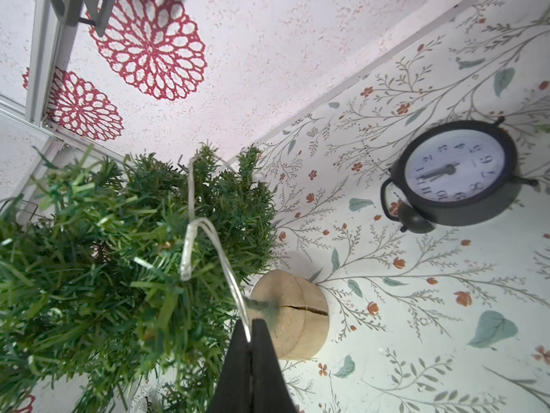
The estimated depth of point (409, 35) from the camera is 38.8 centimetres.
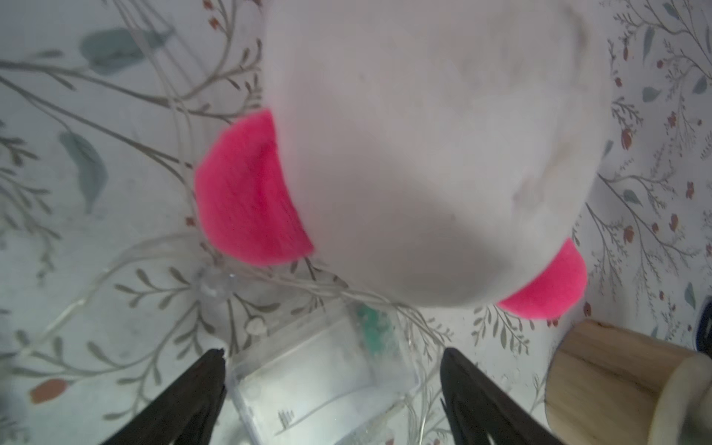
The estimated depth of point (146, 190) from the camera is 9.4 centimetres.
